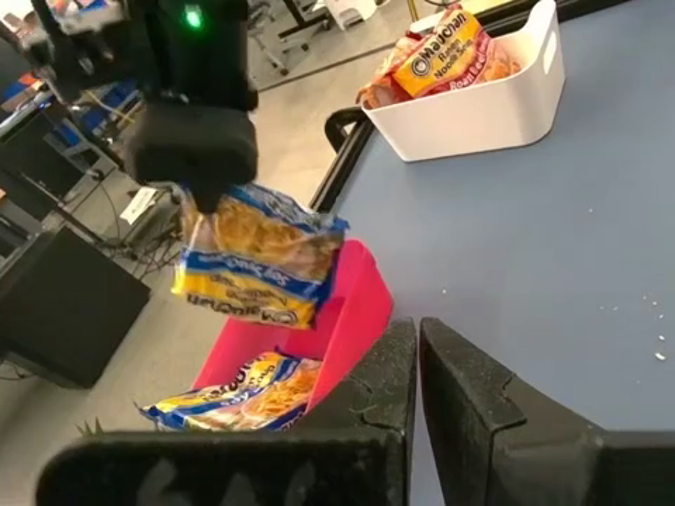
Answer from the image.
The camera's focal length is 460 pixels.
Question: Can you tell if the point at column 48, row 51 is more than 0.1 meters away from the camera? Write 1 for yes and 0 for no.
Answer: 1

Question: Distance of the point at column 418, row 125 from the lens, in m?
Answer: 0.48 meters

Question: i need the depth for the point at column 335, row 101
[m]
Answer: 3.03 meters

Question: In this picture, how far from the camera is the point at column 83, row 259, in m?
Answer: 2.39 meters

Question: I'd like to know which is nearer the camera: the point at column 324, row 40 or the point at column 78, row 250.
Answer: The point at column 78, row 250

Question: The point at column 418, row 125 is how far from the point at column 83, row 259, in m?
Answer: 2.36 meters

